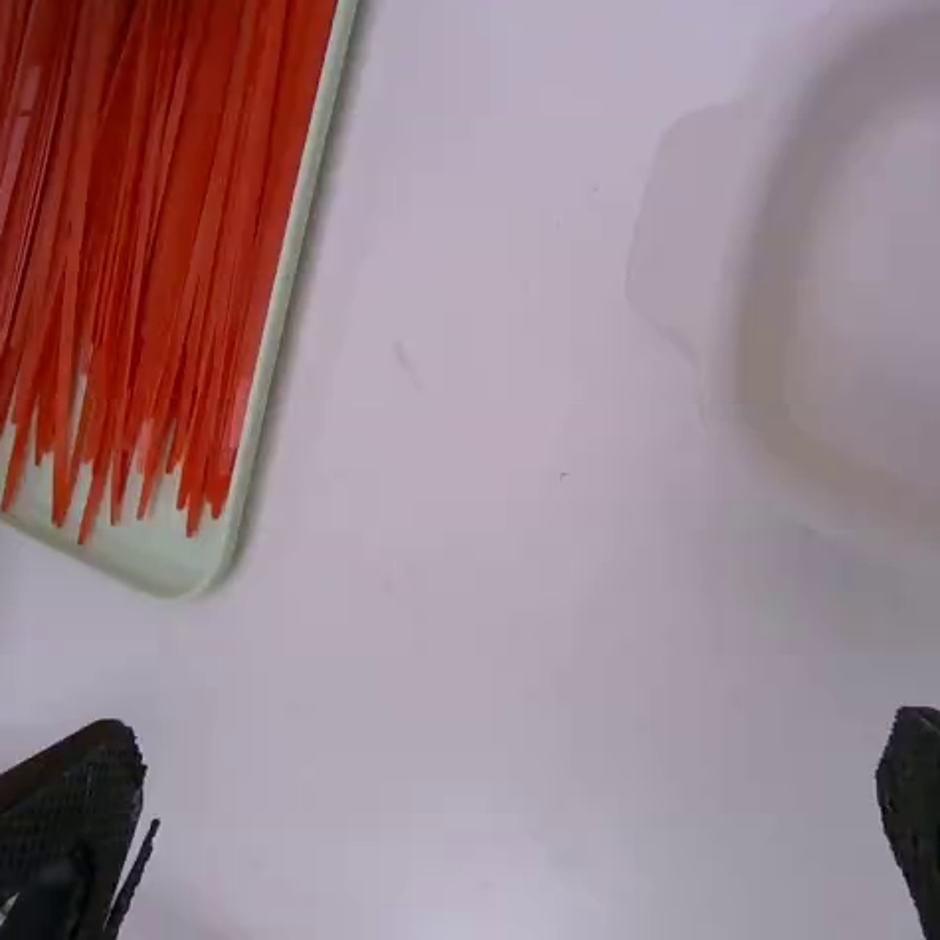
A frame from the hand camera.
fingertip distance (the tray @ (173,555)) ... 270 millimetres
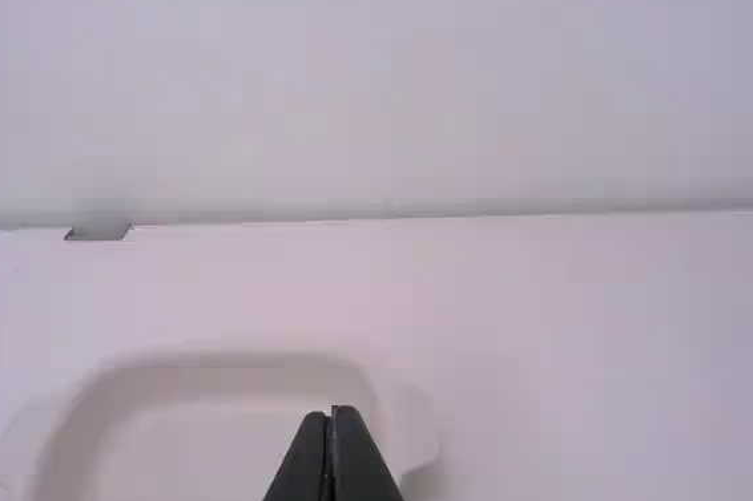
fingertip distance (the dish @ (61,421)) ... 259 millimetres
